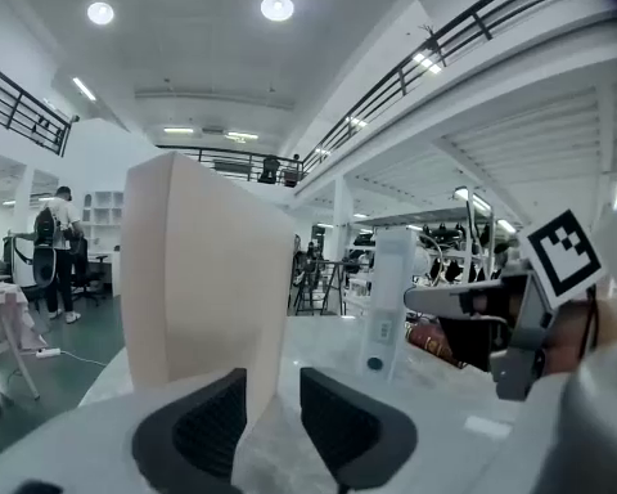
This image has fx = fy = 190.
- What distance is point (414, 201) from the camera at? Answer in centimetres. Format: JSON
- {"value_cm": 463}
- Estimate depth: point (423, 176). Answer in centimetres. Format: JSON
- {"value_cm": 339}
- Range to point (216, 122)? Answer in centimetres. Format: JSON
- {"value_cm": 645}
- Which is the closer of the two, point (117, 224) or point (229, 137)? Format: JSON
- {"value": "point (117, 224)"}
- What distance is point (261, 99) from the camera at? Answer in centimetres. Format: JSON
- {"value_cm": 559}
